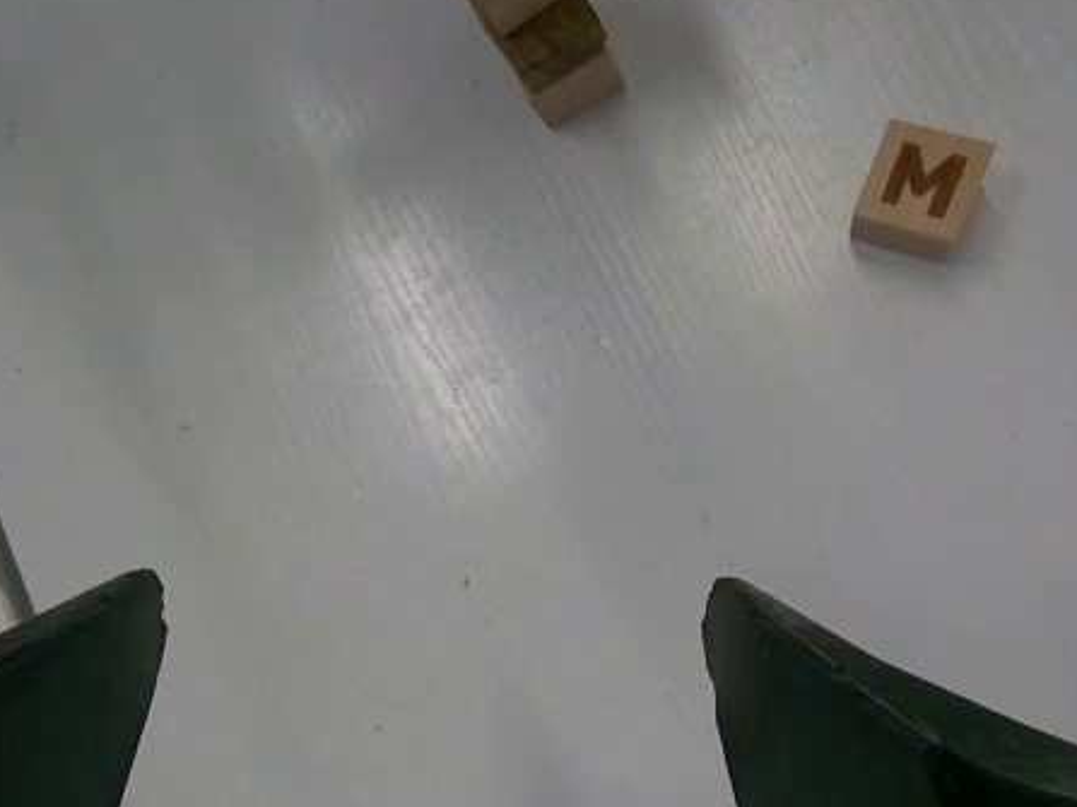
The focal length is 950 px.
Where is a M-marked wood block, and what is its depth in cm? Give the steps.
Pixel: (919, 196)
Edge pixels: (902, 251), (940, 132)
Size in the image = √((940 - 902)² + (251 - 132)²) = 125 px
Physical size ≈ 3.5 cm
Depth = focal length · physical size / size in the image = 950 · 3.5 / 125 = 26.6 cm
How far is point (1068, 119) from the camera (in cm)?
28.2
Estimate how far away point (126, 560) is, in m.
0.404
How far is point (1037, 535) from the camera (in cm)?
28.6
